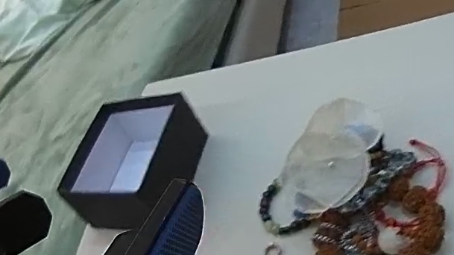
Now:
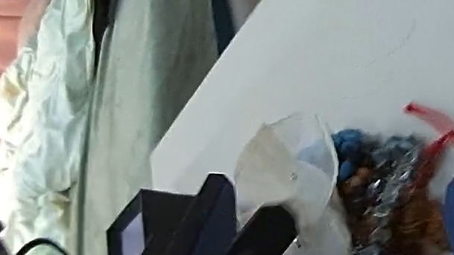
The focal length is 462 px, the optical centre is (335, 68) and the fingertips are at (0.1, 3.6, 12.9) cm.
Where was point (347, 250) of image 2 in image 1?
[362, 180]
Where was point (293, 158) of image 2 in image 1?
[344, 126]
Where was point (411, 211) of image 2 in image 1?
[397, 184]
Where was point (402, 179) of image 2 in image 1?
[402, 165]
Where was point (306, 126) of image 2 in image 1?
[366, 113]
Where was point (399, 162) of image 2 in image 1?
[397, 161]
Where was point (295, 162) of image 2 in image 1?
[345, 128]
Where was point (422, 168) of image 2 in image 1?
[411, 168]
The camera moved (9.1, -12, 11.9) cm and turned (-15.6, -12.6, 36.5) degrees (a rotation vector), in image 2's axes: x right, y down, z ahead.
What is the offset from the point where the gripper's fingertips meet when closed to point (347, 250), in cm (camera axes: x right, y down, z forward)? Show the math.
Match in image 1: (362, 180)
Lens distortion: large, but it has little effect on this depth
With the camera's turn undone = (362, 180) rotated by (15.6, 12.6, -36.5) degrees = (484, -9)
Shift in y = -9 - 250 = -259 px
Pixels from centre = -9 - 68 = -77 px
Depth = (focal length · move down - pixels from centre · move ahead) / shift = (462 · (-12) - (-77) · 11.9) / (-259) = (-5544 - (-916.3)) / (-259) = -4627.7 / (-259) = 17.9 cm
Right of the camera ≈ 0.5 cm
Down from the camera ≈ 7.5 cm
From the fingertips = (right, down, depth) - fingertips = (0.5, 7.5, 17.9) - (0.1, 3.6, 12.9) = (0.4, 3.9, 5.0) cm
Would closing now pinch that exact spot? no
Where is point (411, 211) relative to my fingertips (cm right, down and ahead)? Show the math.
Match in image 1: (397, 184)
Lens distortion: small
With the camera's turn undone = (397, 184) rotated by (15.6, 12.6, -36.5) degrees = (518, -28)
Shift in y = -28 - 211 = -239 px
Pixels from centre = -28 - 68 = -96 px
Depth = (focal length · move down - pixels from centre · move ahead) / shift = (462 · (-12) - (-96) · 11.9) / (-239) = (-5544 - (-1142.4)) / (-239) = -4401.6 / (-239) = 18.4 cm
Right of the camera ≈ 3.2 cm
Down from the camera ≈ 6.0 cm
From the fingertips = (right, down, depth) - fingertips = (3.2, 6.0, 18.4) - (0.1, 3.6, 12.9) = (3.1, 2.4, 5.5) cm
Would closing now pinch that exact spot? no
